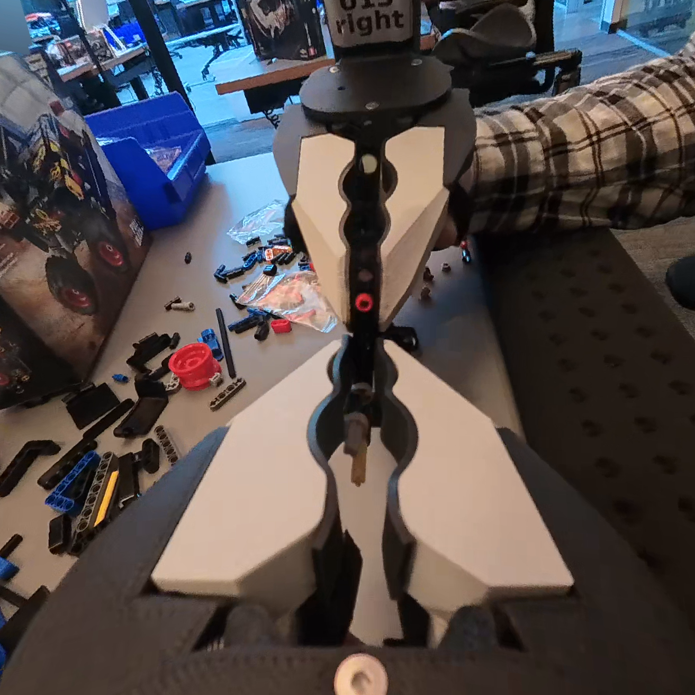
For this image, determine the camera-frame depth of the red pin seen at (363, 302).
around 0.140 m
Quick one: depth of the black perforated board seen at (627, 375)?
around 0.213 m
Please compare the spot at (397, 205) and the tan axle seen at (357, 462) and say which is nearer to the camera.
the tan axle seen at (357, 462)
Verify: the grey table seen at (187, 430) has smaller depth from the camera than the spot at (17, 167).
yes
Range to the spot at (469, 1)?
around 1.506 m
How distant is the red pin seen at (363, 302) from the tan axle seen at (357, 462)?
around 0.051 m
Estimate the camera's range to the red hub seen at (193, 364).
around 0.315 m
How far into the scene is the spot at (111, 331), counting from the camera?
around 0.404 m
